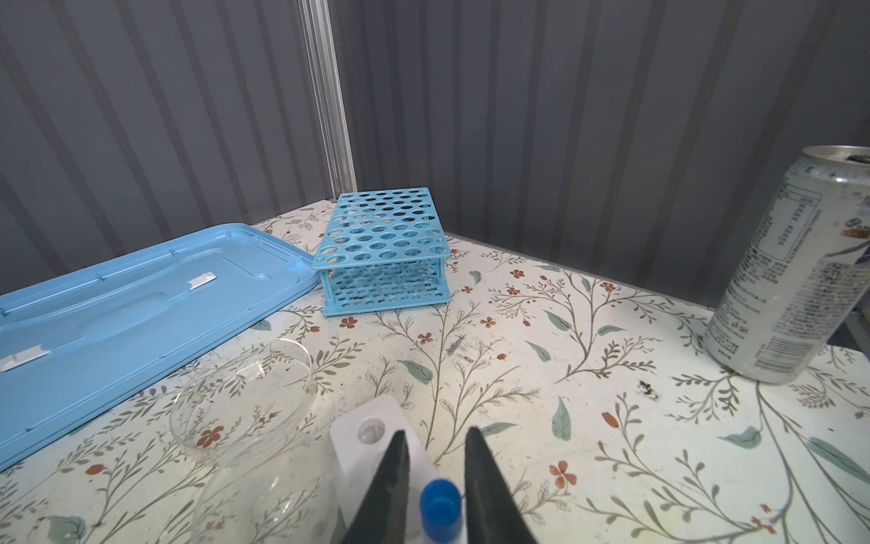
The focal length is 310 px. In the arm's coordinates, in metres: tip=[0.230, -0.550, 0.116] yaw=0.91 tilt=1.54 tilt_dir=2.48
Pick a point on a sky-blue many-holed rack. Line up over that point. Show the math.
Sky-blue many-holed rack: pixel (382, 255)
Where the gripper would land: (434, 467)
Offset right in the picture: about -0.049 m
Offset up in the picture: about 0.205 m
Picture right, in the arm's axes = (cos(yaw), sin(yaw)) = (cos(0.91), sin(0.91)) = (0.614, 0.790)
Picture up, in the arm's axes = (-sin(yaw), cos(yaw)) = (-0.790, 0.614)
Move = offset right * picture right + offset up * picture up = -0.049 * (0.614, 0.790) + 0.205 * (-0.790, 0.614) = (-0.192, 0.087) m
New position = tip + move = (0.230, -0.550) + (-0.192, 0.087) = (0.038, -0.463) m
Length of the move = sqrt((-0.192)^2 + 0.087^2) = 0.211 m
Lined up already (within 0.02 m)? 0.211 >= 0.02, so no
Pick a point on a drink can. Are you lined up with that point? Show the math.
Drink can: pixel (780, 301)
Where the gripper would land: (434, 467)
Offset right in the picture: about 0.226 m
Offset up in the picture: about 0.104 m
Picture right, in the arm's axes = (cos(yaw), sin(yaw)) = (cos(0.91), sin(0.91)) = (0.614, 0.790)
Picture up, in the arm's axes = (-sin(yaw), cos(yaw)) = (-0.790, 0.614)
Move = offset right * picture right + offset up * picture up = 0.226 * (0.614, 0.790) + 0.104 * (-0.790, 0.614) = (0.057, 0.242) m
New position = tip + move = (0.230, -0.550) + (0.057, 0.242) = (0.287, -0.308) m
Length of the move = sqrt(0.057^2 + 0.242^2) = 0.249 m
Lined up (within 0.02 m)? 0.249 >= 0.02, so no
